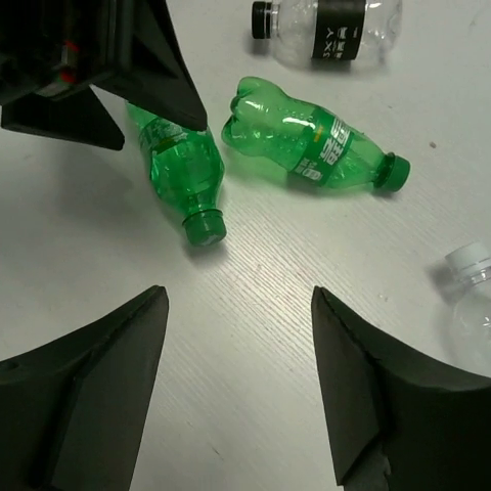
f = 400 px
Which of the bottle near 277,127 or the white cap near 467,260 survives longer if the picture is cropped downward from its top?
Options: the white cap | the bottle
the white cap
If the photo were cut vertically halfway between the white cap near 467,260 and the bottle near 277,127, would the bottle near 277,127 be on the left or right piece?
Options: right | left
left
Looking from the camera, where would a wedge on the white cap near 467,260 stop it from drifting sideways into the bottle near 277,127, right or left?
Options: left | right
left
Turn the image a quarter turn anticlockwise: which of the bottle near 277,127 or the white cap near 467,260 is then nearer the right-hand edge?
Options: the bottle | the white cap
the white cap
